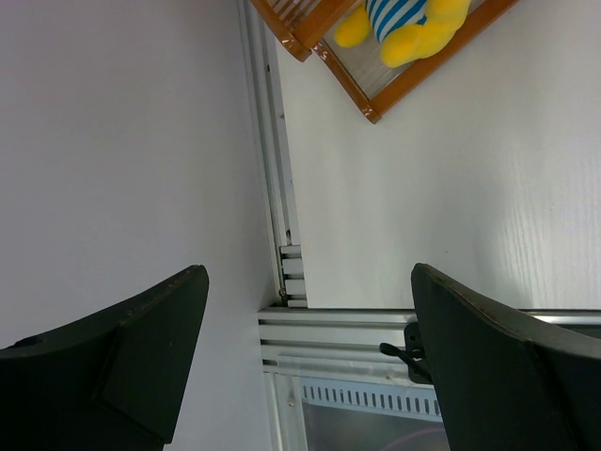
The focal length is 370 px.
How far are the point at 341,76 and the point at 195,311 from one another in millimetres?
345

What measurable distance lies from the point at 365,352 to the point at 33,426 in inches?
17.27

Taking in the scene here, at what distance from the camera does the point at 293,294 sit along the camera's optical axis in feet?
1.730

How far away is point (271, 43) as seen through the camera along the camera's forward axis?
0.505m

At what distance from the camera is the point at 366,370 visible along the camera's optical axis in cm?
46.2

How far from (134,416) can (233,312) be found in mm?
417

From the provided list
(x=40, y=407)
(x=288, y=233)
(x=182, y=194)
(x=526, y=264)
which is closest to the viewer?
(x=40, y=407)

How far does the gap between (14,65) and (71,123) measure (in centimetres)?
5.5

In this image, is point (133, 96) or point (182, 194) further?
point (182, 194)

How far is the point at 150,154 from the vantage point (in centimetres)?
40.3

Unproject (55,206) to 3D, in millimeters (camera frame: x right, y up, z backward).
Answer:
(-208, 16, -311)

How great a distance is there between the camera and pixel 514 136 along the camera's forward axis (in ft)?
1.207

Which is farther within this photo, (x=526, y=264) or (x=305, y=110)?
(x=305, y=110)

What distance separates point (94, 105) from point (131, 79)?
59 mm

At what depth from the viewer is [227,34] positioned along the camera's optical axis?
532mm

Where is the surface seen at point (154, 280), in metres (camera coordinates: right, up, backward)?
(-0.156, -0.058, -0.394)

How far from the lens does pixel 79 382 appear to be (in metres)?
0.069

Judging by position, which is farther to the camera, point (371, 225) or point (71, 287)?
point (371, 225)

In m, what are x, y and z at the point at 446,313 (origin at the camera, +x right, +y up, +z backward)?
(0.044, -0.026, -0.110)

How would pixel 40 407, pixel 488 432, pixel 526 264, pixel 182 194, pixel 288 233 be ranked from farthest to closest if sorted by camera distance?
pixel 288 233 > pixel 182 194 > pixel 526 264 > pixel 488 432 > pixel 40 407

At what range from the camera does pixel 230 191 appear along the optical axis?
514mm

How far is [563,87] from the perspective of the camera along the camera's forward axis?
34.5 cm

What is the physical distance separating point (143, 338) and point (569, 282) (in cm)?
40.6
